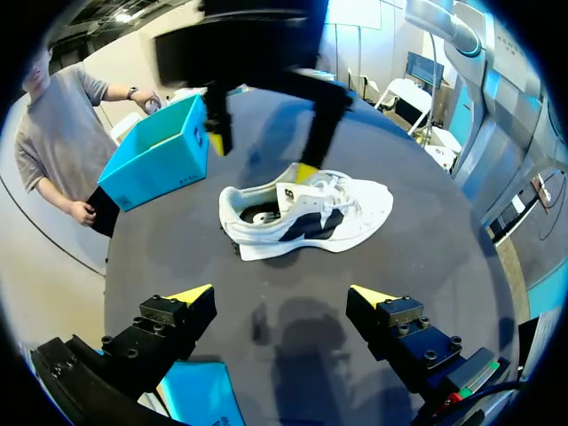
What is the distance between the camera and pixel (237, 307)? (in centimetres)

26.5

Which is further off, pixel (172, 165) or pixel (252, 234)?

pixel (172, 165)

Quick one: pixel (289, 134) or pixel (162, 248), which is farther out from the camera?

pixel (289, 134)

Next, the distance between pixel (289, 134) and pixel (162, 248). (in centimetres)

44.8

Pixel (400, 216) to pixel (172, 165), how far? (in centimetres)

51.3

